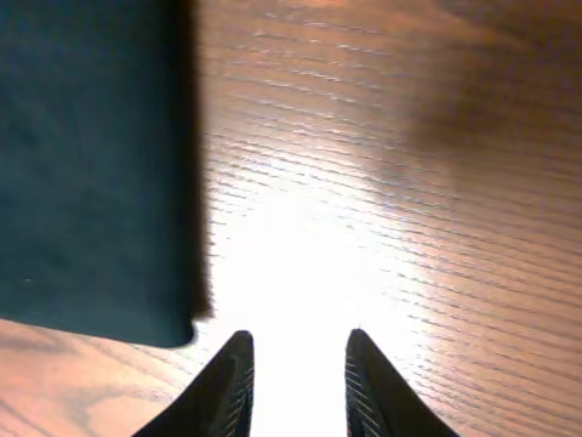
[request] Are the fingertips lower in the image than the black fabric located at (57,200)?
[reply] yes
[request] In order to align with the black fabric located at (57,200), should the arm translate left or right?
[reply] left
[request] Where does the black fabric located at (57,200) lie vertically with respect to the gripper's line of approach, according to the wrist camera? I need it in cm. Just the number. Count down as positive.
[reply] -0.4
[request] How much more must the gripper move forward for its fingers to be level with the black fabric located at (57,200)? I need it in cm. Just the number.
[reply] 9.2
